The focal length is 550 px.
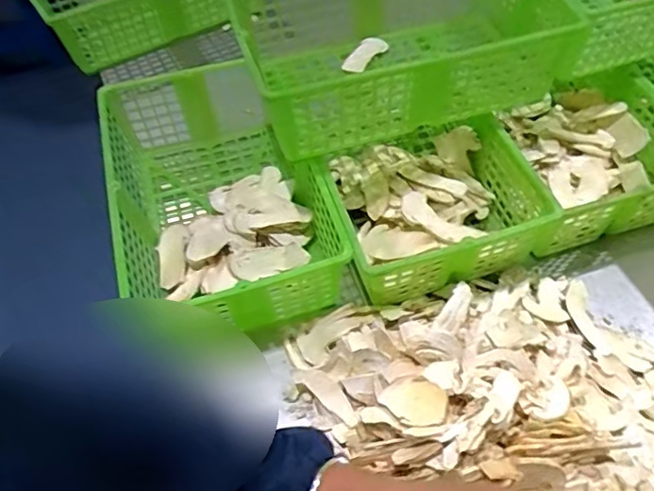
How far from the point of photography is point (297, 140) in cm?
57.3

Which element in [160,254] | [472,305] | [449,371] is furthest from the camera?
[160,254]

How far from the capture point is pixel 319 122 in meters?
0.559

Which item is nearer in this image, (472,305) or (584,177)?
(472,305)

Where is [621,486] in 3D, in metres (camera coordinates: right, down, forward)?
(0.250, 0.205, 0.446)

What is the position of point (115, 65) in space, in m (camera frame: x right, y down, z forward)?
(-0.318, -0.271, 0.867)

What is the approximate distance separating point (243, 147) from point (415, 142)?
0.235m

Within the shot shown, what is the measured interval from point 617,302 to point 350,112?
1.190 feet

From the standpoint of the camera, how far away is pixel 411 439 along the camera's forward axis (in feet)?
1.579

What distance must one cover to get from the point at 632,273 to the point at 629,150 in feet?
0.518

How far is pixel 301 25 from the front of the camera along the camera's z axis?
68.3cm

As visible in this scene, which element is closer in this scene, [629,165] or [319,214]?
[319,214]

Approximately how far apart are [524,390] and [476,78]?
32.0cm

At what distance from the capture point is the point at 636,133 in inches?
26.78

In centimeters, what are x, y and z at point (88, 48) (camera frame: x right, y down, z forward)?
(-37.0, -30.5, 89.6)

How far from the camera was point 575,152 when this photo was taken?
2.221 feet

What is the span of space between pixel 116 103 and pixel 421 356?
484 millimetres

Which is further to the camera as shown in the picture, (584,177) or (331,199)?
(584,177)

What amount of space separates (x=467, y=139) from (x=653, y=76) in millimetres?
402

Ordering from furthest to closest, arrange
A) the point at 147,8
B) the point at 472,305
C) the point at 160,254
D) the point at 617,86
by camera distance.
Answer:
the point at 147,8, the point at 617,86, the point at 160,254, the point at 472,305

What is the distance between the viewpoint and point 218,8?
3.007ft

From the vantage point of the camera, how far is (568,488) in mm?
454

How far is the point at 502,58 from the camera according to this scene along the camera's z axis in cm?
55.9
